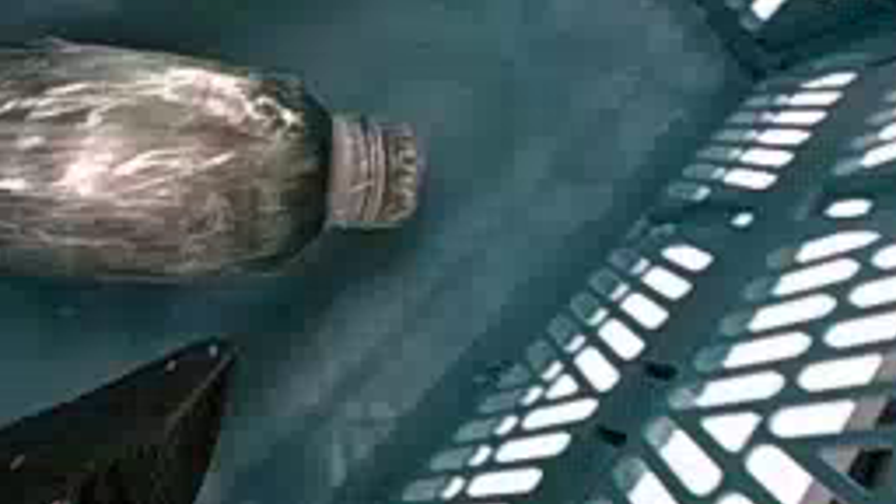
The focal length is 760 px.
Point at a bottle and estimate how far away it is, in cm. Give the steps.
Position in the image: (134, 166)
Edges: (164, 279), (183, 56)
Apparent span = √((183 − 164)² + (279 − 56)²) = 224 px
Actual span ≈ 6.3 cm
Distance from the camera = focal length × actual span ÷ apparent span = 760 × 6.3 ÷ 224 = 21.4 cm
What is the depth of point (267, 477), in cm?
27.3
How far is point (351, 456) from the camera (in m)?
0.287
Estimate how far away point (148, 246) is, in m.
0.202
